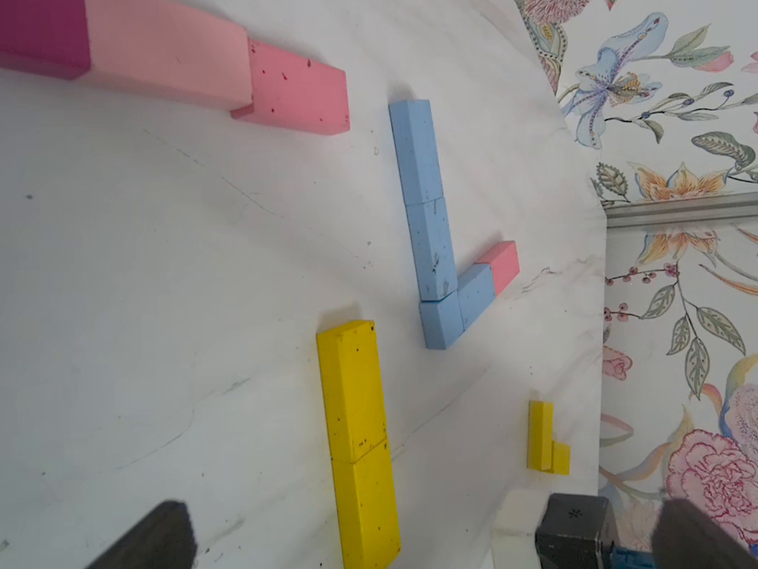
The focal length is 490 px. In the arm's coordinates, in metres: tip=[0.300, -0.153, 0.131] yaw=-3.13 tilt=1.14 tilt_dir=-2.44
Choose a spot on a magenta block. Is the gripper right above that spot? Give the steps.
Magenta block: pixel (9, 4)
Where the gripper would land: (107, 453)
Offset right in the image ≈ -0.044 m
Offset up in the image ≈ 0.117 m
Image right, in the arm's axes = (cos(yaw), sin(yaw)) = (cos(-3.13), sin(-3.13)) = (-1.000, -0.012)
Image up, in the arm's axes = (-sin(yaw), cos(yaw)) = (0.012, -1.000)
Move = offset right × image right + offset up × image up = -0.044 × (-1.000, -0.012) + 0.117 × (0.012, -1.000) = (0.045, -0.116) m
Target = tip + move = (0.300, -0.153) + (0.045, -0.116) = (0.345, -0.269) m
Length of the move = √(0.045² + (-0.116)²) = 0.124 m
Lined up (within 0.02 m)? 0.124 ≥ 0.02, so no
